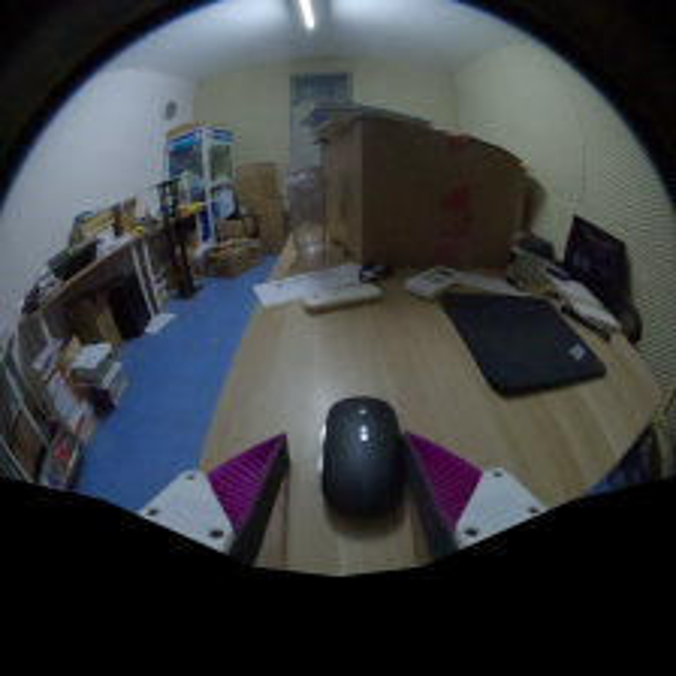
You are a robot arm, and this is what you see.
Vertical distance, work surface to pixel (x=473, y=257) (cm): 2.6
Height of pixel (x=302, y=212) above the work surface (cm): 11.0
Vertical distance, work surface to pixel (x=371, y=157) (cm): 22.6
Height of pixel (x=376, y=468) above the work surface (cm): 3.6
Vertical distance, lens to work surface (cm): 18.3
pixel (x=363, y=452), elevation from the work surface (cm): 4.0
